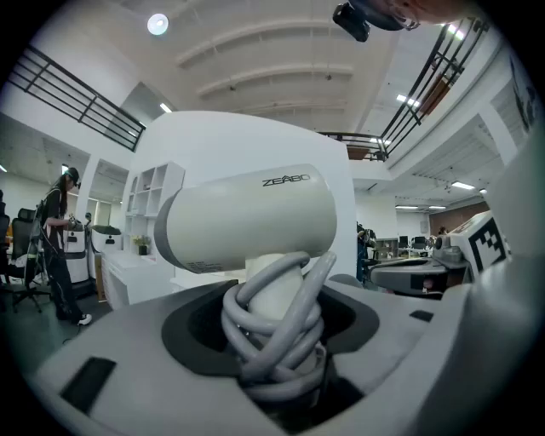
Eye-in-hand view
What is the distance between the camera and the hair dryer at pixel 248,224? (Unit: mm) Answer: 85 millimeters
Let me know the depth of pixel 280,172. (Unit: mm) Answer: 96 millimeters
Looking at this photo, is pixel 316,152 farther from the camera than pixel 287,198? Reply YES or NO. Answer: YES
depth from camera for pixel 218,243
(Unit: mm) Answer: 87 millimeters
